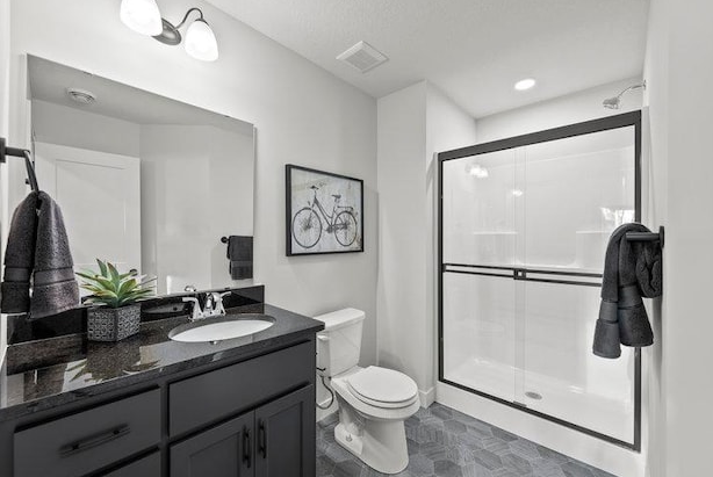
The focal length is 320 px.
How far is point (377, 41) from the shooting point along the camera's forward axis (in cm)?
202

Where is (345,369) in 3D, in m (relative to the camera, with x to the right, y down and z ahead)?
(-0.07, 0.88, 2.09)

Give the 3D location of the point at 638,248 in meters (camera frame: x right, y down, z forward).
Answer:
(1.02, 0.04, 1.16)

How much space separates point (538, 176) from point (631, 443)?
64.3 inches

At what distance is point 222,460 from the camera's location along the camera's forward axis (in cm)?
112

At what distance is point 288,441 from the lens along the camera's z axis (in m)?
1.33

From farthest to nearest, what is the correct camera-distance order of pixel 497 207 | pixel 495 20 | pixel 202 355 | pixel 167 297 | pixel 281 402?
pixel 497 207 > pixel 495 20 > pixel 167 297 > pixel 281 402 > pixel 202 355

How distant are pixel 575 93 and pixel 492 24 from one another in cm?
132

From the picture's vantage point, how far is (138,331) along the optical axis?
1.33 meters

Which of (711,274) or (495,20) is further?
(495,20)

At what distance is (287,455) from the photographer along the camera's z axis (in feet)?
4.36

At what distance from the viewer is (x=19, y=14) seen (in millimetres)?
1157

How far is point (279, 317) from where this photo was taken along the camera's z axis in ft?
5.28

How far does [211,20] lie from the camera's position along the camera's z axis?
1721 millimetres

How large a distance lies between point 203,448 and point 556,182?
2.38 metres

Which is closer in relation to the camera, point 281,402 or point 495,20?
point 281,402

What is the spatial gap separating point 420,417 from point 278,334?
1570 millimetres

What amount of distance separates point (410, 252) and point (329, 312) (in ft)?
2.63

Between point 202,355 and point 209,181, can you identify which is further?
point 209,181

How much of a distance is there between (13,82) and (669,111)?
2.19 m

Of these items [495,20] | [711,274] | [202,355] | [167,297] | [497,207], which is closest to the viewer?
[711,274]

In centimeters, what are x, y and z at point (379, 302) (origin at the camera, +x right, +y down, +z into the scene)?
(19, 55, 271)

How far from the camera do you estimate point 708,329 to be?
55cm
